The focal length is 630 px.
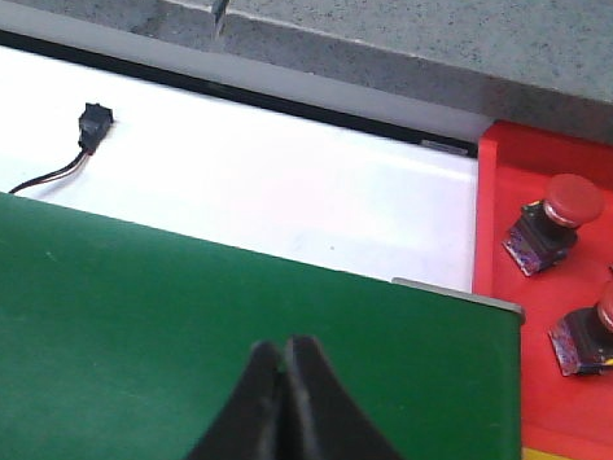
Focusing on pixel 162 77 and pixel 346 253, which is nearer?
pixel 346 253

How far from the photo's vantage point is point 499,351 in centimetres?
35.8

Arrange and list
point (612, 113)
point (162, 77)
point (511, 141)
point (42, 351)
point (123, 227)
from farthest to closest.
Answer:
point (162, 77)
point (511, 141)
point (612, 113)
point (123, 227)
point (42, 351)

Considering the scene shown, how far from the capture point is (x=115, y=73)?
529 mm

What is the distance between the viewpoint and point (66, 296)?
344mm

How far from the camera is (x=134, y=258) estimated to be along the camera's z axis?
14.22 inches

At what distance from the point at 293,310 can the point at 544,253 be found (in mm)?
194

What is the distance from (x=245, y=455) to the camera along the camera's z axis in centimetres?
7.8

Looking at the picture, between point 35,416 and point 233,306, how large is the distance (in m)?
0.112

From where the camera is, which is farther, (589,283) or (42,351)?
(589,283)

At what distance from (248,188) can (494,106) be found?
0.191 metres

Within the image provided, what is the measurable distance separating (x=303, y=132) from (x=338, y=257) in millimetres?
119

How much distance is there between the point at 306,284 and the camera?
36.6 centimetres

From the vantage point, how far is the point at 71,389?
0.318m

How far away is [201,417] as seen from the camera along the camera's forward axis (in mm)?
319

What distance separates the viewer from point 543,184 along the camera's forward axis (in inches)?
20.34

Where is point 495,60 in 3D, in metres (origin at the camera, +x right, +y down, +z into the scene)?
(0.134, -0.121, 0.454)

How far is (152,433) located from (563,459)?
229 mm

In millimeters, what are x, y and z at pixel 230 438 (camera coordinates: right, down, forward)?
(-10, 27, 82)

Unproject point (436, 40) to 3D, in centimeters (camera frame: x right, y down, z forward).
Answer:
(9.3, -13.6, 45.8)

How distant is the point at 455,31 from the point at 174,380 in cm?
31.6

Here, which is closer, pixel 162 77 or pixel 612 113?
pixel 612 113

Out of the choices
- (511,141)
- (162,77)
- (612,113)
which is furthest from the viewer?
(162,77)
